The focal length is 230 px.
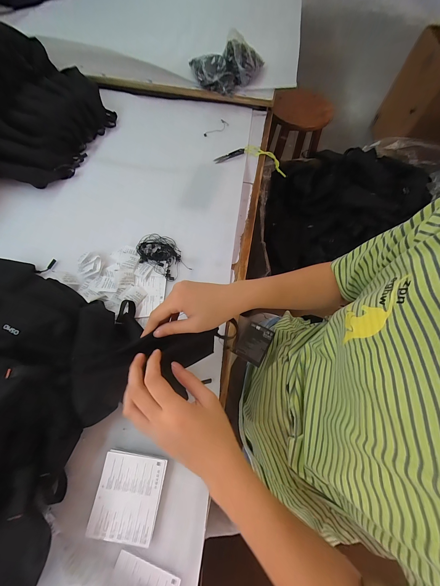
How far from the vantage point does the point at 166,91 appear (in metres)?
0.720

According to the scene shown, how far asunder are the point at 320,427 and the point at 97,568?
1.137 feet

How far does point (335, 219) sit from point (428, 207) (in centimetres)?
68.5

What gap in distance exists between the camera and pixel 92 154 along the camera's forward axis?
645 millimetres

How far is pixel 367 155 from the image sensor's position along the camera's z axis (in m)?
0.894

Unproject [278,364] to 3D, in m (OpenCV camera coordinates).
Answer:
(0.096, 0.116, 0.372)

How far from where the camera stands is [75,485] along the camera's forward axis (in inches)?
13.66

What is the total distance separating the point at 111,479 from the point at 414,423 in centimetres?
39.5

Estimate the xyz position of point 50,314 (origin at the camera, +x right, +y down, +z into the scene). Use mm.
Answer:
(-279, 36, 378)

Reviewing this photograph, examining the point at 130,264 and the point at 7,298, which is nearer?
the point at 7,298

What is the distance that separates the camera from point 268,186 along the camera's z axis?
0.875 m

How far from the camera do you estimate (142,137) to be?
69.0cm

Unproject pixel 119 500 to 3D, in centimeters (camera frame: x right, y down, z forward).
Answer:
(-14.5, 30.0, 33.0)

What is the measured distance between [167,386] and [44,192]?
0.622 m

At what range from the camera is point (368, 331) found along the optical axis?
0.779 feet

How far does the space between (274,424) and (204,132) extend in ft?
2.571

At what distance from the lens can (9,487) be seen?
27.1cm

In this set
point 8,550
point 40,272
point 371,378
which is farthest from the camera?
point 40,272

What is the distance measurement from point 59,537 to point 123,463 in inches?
4.52

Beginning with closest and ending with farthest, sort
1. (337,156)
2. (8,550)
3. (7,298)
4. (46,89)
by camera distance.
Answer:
(8,550) < (7,298) < (46,89) < (337,156)

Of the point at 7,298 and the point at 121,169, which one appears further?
the point at 121,169

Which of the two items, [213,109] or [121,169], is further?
[213,109]

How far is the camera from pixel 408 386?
0.646 ft
